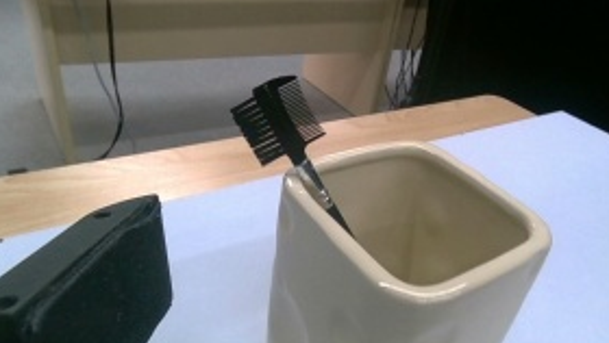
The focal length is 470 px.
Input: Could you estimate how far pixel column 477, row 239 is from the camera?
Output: approx. 7.6 inches
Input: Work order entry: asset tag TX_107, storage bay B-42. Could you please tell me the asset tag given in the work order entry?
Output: TX_107
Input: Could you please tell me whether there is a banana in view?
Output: No, there isn't.
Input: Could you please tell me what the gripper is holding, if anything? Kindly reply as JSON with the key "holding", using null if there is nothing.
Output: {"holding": null}
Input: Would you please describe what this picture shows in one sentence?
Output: A small black comb-like brush leans inside a cream, square-rimmed ceramic cup on a white surface over a wooden table, with a dark gripper part at the left edge.
